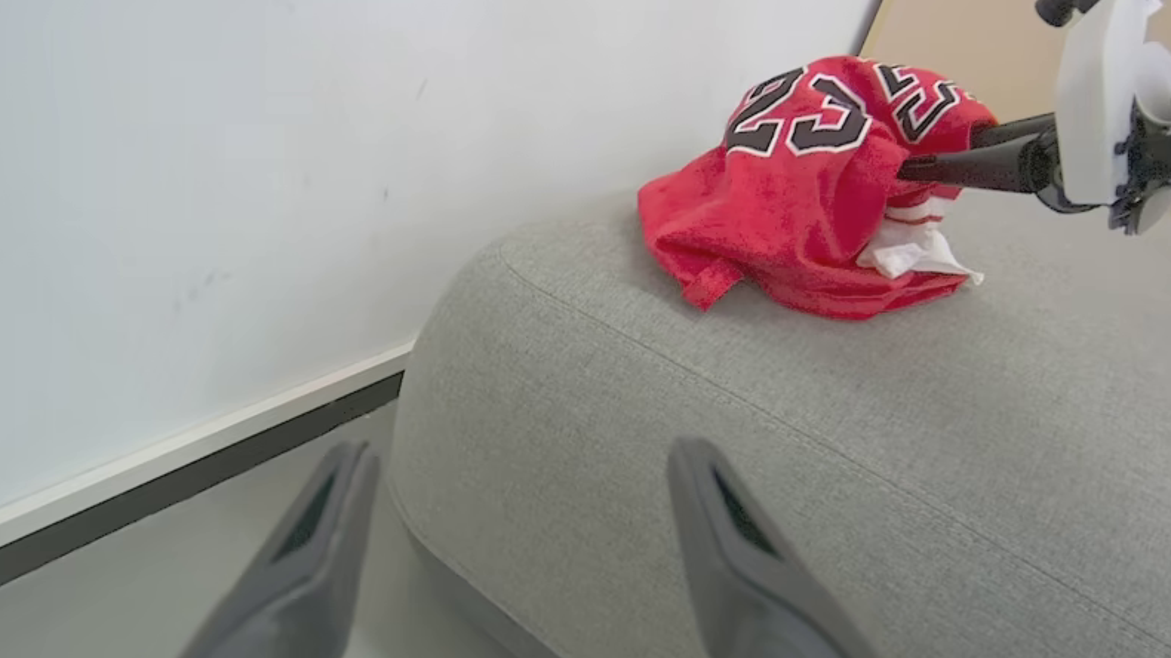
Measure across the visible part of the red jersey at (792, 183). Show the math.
Actual span ~ 16.2 cm
Endpoints: (669, 174), (956, 195)
Apparent span = sqrt((956 - 669)**2 + (195 - 174)**2) = 288 px
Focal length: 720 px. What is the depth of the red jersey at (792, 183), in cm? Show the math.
Depth = focal length * actual span / apparent span = 720 * 16.2 / 288 = 40.5 cm
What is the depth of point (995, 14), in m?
1.31
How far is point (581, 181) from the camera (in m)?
0.93
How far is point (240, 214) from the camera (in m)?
0.57
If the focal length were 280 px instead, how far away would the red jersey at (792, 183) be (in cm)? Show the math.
Depth = focal length * actual span / apparent span = 280 * 16.2 / 288 = 15.8 cm
